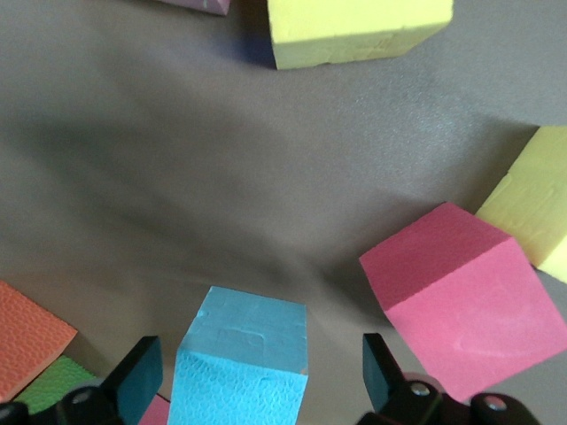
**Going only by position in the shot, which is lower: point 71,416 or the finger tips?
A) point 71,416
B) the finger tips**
A) point 71,416

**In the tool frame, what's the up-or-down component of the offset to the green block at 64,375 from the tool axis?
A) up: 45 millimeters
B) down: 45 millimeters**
B) down: 45 millimeters

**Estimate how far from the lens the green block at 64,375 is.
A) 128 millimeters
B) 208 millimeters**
B) 208 millimeters

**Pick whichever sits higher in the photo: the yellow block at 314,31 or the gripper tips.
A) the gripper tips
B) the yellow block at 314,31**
B) the yellow block at 314,31

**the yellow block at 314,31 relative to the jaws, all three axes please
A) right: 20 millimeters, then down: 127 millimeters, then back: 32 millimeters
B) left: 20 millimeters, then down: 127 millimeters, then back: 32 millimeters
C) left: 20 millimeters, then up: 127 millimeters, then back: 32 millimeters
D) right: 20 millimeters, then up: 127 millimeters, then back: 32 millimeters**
D) right: 20 millimeters, then up: 127 millimeters, then back: 32 millimeters

